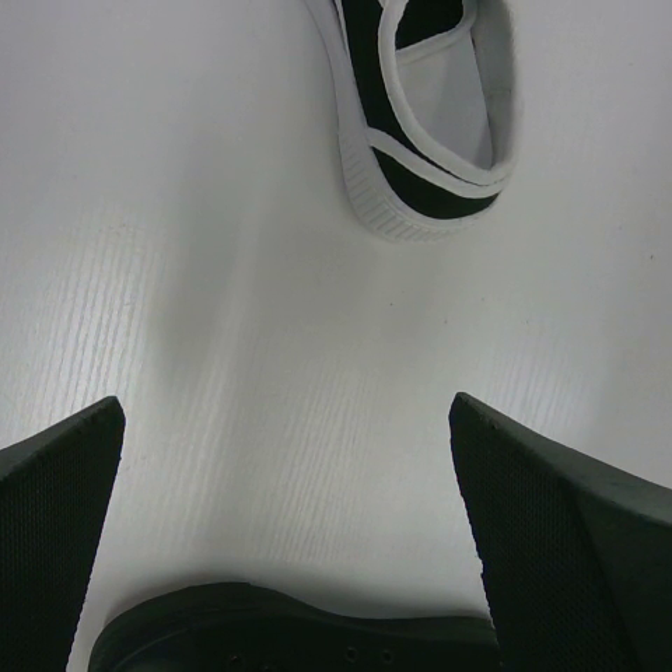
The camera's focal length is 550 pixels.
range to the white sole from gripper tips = 0.150 m.
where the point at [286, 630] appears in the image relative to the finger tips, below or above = Below.
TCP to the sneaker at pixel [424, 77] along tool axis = 0.181 m.
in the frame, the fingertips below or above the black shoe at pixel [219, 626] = Above.
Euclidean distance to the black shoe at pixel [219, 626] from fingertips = 0.184 m.
